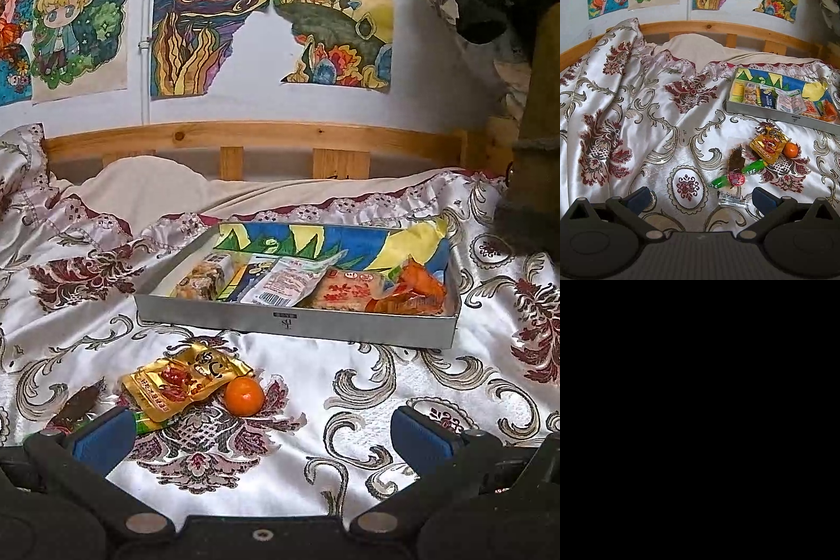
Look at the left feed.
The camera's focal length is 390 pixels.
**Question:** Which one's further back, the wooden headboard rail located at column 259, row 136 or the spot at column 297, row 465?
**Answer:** wooden headboard rail located at column 259, row 136

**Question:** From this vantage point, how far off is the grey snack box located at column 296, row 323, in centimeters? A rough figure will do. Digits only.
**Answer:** 38

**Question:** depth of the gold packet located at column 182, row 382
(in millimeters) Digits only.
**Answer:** 324

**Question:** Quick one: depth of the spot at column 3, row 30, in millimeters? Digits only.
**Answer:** 663

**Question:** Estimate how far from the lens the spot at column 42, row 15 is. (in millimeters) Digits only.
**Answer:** 664

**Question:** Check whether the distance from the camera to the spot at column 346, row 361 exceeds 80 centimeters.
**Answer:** nope

